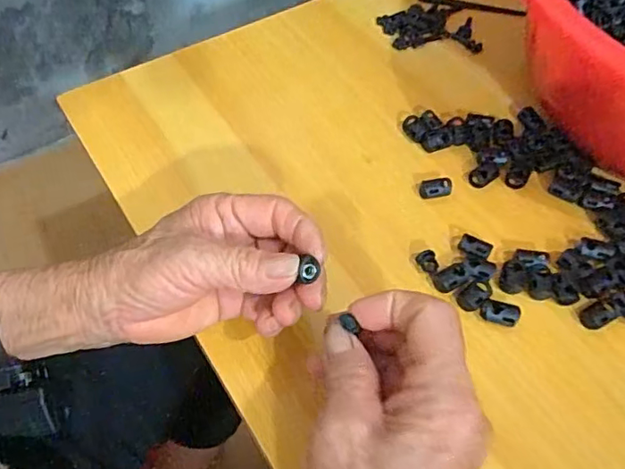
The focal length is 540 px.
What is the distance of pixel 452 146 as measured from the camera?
0.40 meters

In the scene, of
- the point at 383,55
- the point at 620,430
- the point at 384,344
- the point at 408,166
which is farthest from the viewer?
the point at 383,55

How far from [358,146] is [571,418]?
0.22 m

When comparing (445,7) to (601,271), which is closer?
(601,271)

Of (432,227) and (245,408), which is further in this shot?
(432,227)

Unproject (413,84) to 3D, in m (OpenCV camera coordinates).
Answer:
(0.079, -0.118, 0.445)

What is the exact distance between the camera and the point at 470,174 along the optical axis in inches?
15.27

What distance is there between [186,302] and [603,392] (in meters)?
0.23

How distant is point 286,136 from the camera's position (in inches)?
15.87

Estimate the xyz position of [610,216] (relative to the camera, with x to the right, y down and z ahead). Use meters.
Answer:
(0.191, -0.011, 0.364)

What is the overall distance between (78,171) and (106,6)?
31.9 centimetres

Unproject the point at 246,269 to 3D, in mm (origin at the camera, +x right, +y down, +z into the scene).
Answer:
(-33, 17, 262)

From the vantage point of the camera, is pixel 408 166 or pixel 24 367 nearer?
pixel 24 367

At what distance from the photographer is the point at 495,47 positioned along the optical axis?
47.3cm

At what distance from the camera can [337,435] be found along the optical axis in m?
0.20

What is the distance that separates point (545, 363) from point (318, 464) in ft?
0.55

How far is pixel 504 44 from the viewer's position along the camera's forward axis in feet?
1.56

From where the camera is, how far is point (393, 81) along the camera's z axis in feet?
1.48

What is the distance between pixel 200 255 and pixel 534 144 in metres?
0.26

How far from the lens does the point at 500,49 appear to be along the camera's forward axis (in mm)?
472

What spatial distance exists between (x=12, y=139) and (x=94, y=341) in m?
0.88

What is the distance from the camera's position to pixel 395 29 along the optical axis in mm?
486

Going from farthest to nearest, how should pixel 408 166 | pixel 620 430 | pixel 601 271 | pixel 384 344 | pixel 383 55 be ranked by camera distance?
1. pixel 383 55
2. pixel 408 166
3. pixel 601 271
4. pixel 620 430
5. pixel 384 344
